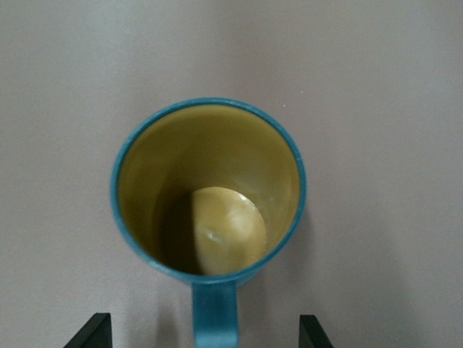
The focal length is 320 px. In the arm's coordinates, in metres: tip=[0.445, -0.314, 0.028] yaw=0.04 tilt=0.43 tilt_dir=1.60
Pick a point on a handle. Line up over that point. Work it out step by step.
Handle: at (215, 316)
Going straight down, the gripper lands at: (207, 319)
Offset right in the picture ≈ 0.004 m
Offset up in the picture ≈ 0.002 m
Picture right, in the arm's axes = (cos(yaw), sin(yaw)) = (cos(0.04), sin(0.04)) = (0.999, 0.040)
Picture up, in the arm's axes = (-sin(yaw), cos(yaw)) = (-0.040, 0.999)
Move = offset right × picture right + offset up × picture up = 0.004 × (0.999, 0.040) + 0.002 × (-0.040, 0.999) = (0.004, 0.002) m
Goal = tip + move = (0.445, -0.314) + (0.004, 0.002) = (0.449, -0.312) m
Distance to move = √(0.004² + 0.002²) = 0.004 m
Lined up before the move (within 0.02 m)? 0.004 < 0.02, so yes
